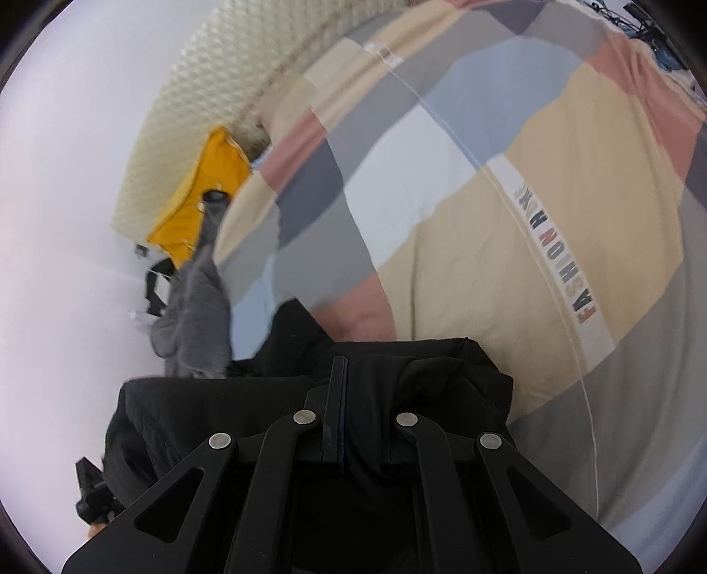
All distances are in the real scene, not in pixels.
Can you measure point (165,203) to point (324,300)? Roughly 103.1 cm.
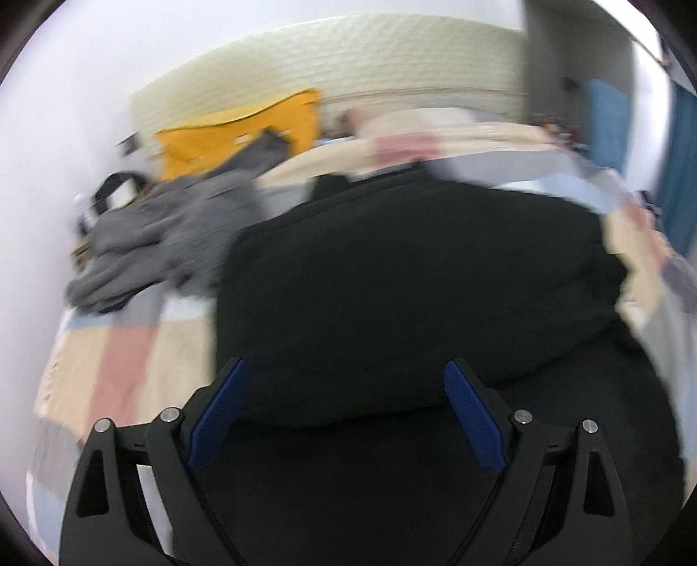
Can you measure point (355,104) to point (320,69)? Roughly 19.6 cm.
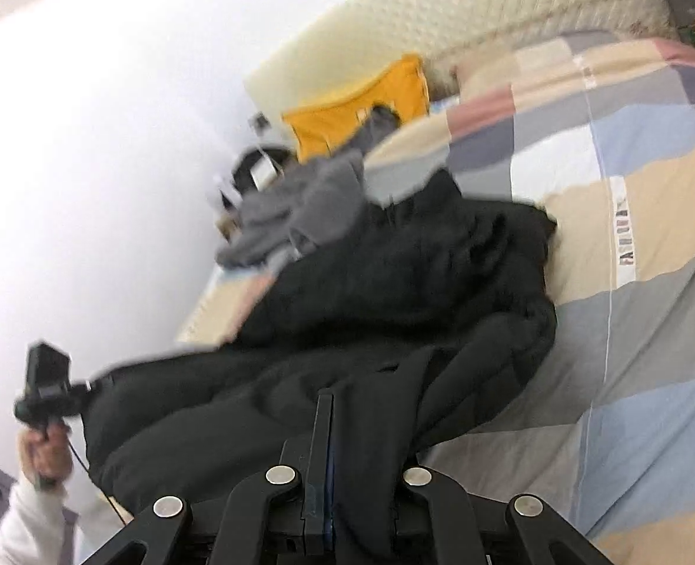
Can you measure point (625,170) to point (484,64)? Roughly 69.1 cm.
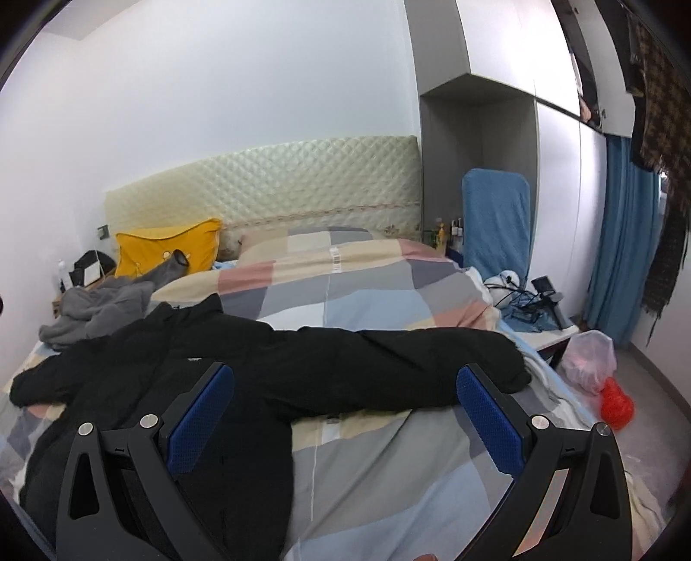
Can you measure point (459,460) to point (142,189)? Roughly 159.4 cm.
